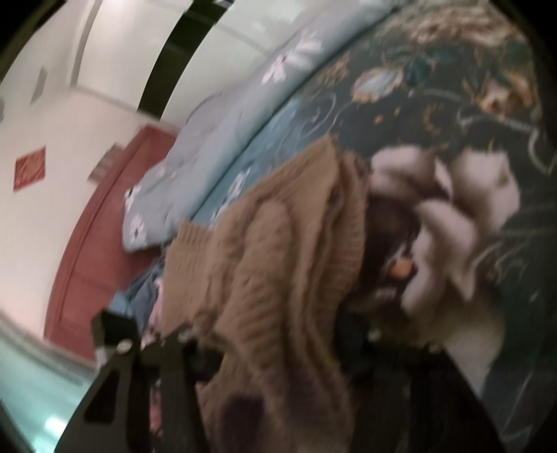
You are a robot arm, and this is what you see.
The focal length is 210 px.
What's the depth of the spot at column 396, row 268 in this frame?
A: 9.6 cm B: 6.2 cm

A: 9.6 cm

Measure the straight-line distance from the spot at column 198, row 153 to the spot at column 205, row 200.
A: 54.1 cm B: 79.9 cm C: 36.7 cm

C: 36.7 cm

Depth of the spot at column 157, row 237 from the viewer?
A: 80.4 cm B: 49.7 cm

A: 80.4 cm

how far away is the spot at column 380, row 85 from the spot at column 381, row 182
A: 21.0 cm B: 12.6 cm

B: 12.6 cm

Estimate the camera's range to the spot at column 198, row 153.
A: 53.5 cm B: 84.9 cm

B: 84.9 cm

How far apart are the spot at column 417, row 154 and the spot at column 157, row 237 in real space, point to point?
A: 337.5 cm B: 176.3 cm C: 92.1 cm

C: 92.1 cm

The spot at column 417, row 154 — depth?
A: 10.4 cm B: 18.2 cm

A: 10.4 cm

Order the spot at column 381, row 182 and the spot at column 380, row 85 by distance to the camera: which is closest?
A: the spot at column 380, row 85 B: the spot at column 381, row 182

B: the spot at column 381, row 182

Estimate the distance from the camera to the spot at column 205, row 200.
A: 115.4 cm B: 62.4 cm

B: 62.4 cm

